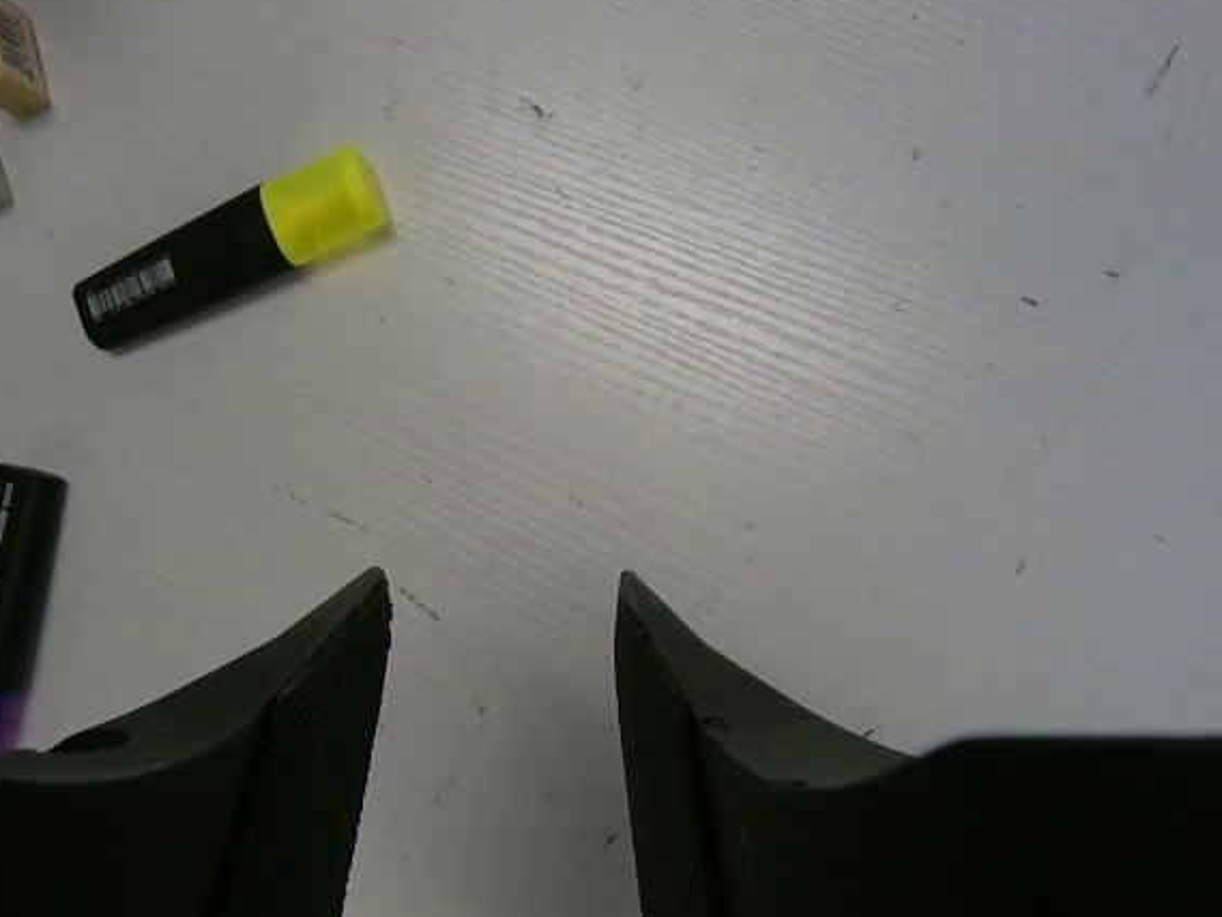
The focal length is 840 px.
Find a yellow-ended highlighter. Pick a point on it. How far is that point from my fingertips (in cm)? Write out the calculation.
Where the fingertips would meet: pixel (499, 590), depth: about 14.9 cm
Yellow-ended highlighter: pixel (327, 205), depth: about 24.6 cm
Forward = object depth - fingertip depth = 24.6 - 14.9 = 9.7 cm
Right of the fingertips: about -5.5 cm
Down from the fingertips: about -10.2 cm
Total distance = sqrt(forward^2 + right^2 + down^2) = sqrt(9.7^2 + (-5.5)^2 + (-10.2)^2) = 15.1 cm
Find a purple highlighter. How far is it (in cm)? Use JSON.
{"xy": [3, 591], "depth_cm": 27.1}
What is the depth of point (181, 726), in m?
0.081
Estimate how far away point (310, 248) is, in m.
0.251
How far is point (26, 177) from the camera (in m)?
0.280
